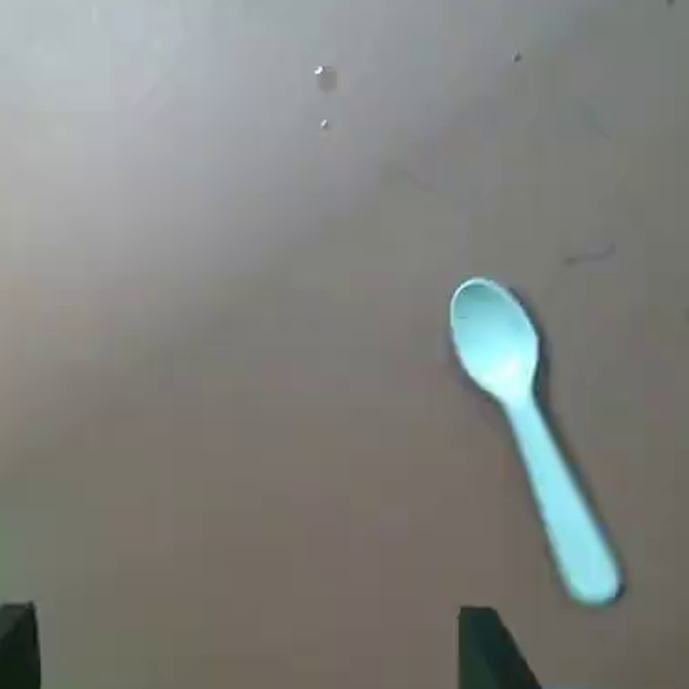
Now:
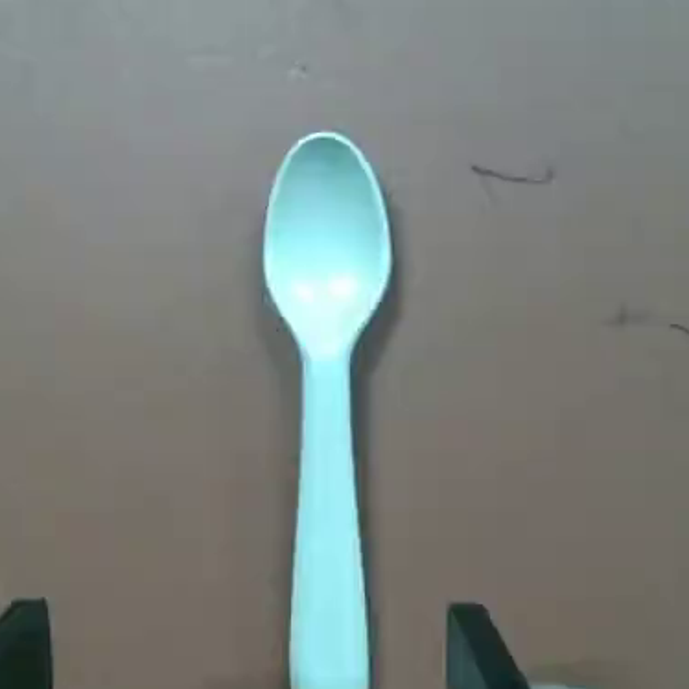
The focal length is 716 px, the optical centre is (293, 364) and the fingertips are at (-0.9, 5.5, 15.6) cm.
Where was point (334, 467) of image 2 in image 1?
[547, 461]
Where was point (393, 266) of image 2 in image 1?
[537, 333]
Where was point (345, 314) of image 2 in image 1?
[521, 374]
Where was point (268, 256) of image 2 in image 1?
[464, 358]
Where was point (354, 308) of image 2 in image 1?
[525, 370]
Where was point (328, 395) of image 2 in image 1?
[529, 423]
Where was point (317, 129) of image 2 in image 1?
[465, 279]
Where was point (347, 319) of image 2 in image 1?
[523, 377]
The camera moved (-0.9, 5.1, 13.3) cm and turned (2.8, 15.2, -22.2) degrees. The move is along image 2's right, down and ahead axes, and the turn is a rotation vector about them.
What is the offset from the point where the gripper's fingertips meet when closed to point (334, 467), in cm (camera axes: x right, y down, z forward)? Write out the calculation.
Same point in image 1: (547, 461)
Lens distortion: small
Without the rotation = (547, 461) rotated by (-2.8, -15.2, 22.2) degrees = (294, 541)
Shift in y = 541 − 467 = 74 px
Pixels from centre = 541 − 364 = 177 px
Depth = (focal length × move down − pixels from centre × move ahead) ÷ shift = (716 × 5.1 − 177 × 13.3) ÷ 74 = (3651.6 − 2354.1) ÷ 74 = 1297.5 ÷ 74 = 17.5 cm
Right of the camera = (x − centre x) × depth ÷ focal length = (334 − 293) × 17.5 ÷ 716 = 1.0 cm
Down from the camera = (y − centre y) × depth ÷ focal length = (467 − 364) × 17.5 ÷ 716 = 2.5 cm
From the fingertips = (right, down, depth) − fingertips = (1.0, 2.5, 17.5) − (-0.9, 5.5, 15.6) = (1.9, -3.0, 1.9) cm
If I closed now, would that point be between the fingertips? no
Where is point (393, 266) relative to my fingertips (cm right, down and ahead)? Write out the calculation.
Same point in image 1: (537, 333)
Lens distortion: small
Without the rotation = (537, 333) rotated by (-2.8, -15.2, 22.2) degrees = (330, 422)
Shift in y = 422 − 266 = 156 px
Pixels from centre = 422 − 364 = 58 px
Depth = (focal length × move down − pixels from centre × move ahead) ÷ shift = (716 × 5.1 − 58 × 13.3) ÷ 156 = (3651.6 − 771.4) ÷ 156 = 2880.2 ÷ 156 = 18.5 cm
Right of the camera = (x − centre x) × depth ÷ focal length = (393 − 293) × 18.5 ÷ 716 = 2.6 cm
Down from the camera = (y − centre y) × depth ÷ focal length = (266 − 364) × 18.5 ÷ 716 = -2.5 cm
From the fingertips = (right, down, depth) − fingertips = (2.6, -2.5, 18.5) − (-0.9, 5.5, 15.6) = (3.5, -8.0, 2.9) cm
If I closed now, would that point be between the fingertips? no
